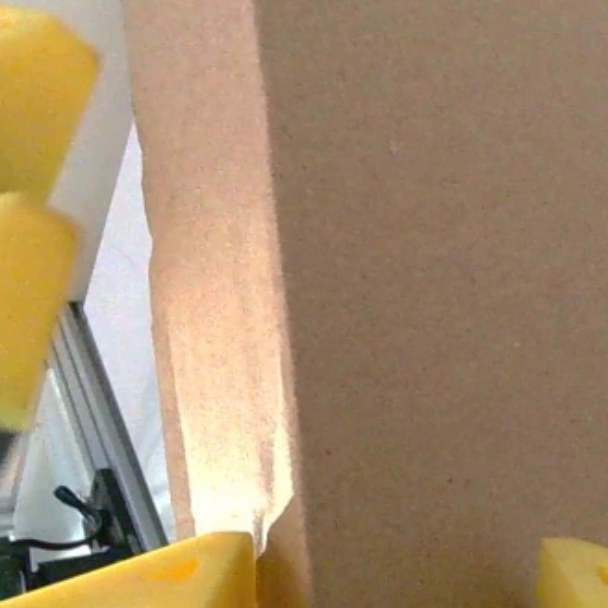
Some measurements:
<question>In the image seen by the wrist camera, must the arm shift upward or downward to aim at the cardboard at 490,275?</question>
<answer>up</answer>
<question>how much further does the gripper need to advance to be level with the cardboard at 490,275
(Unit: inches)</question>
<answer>1.1 in</answer>
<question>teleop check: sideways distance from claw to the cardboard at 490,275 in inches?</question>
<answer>right 0.5 in</answer>
